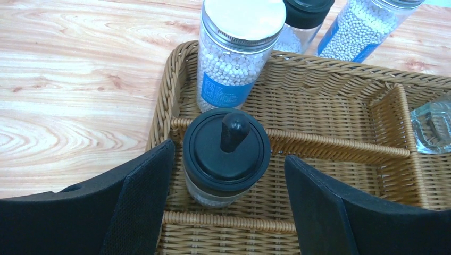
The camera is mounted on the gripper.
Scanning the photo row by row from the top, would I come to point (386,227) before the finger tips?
No.
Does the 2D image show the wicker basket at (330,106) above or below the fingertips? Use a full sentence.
In the 2D image, the wicker basket at (330,106) is above the fingertips.
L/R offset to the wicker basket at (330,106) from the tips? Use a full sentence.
The lateral move that lines the hand up with the wicker basket at (330,106) is 13.5 cm to the right.
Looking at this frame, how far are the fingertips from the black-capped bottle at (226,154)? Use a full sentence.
The straight-line distance between the gripper tips and the black-capped bottle at (226,154) is 0.5 cm.
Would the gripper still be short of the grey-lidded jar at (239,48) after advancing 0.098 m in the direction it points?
No.
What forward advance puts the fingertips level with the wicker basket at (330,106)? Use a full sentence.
Along the gripper's pointing direction, the wicker basket at (330,106) lies ahead of the fingertips by 14.6 cm.
